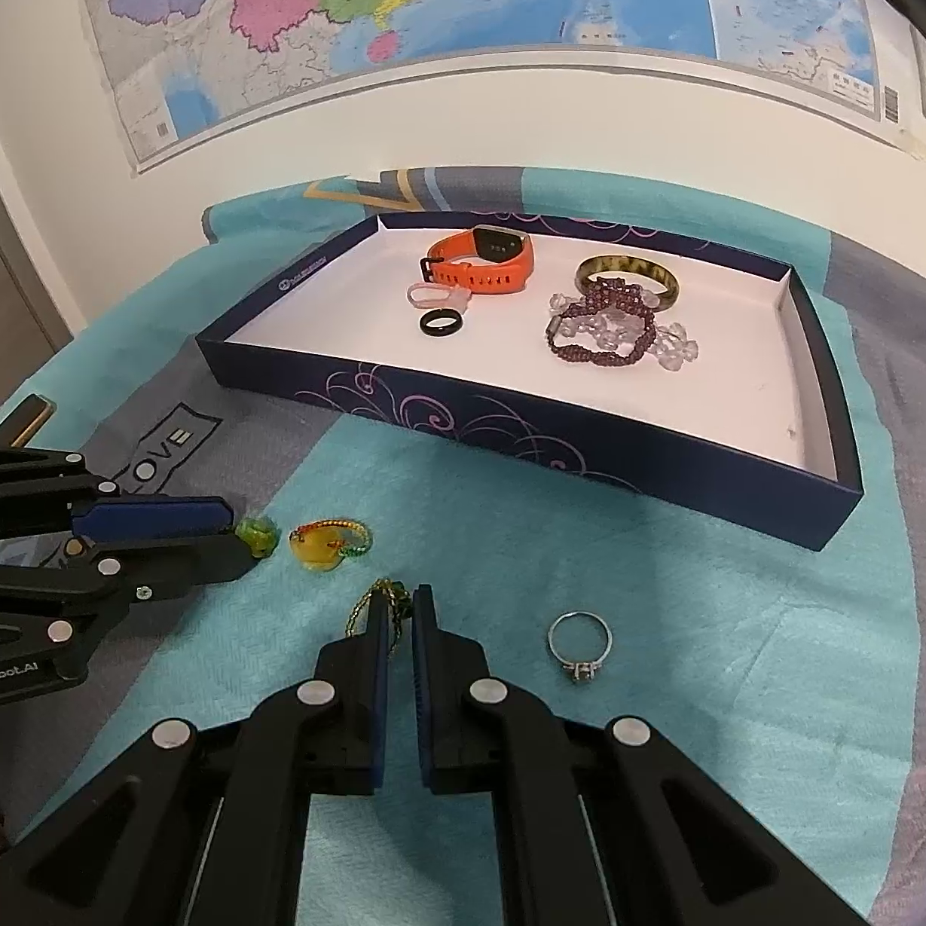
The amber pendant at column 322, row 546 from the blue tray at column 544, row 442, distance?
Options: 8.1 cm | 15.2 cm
8.1 cm
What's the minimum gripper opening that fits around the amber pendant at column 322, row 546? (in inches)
0.6 in
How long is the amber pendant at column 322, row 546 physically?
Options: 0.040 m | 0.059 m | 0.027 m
0.027 m
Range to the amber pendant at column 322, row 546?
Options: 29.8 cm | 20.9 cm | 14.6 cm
14.6 cm
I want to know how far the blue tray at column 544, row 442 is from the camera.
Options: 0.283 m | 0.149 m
0.149 m
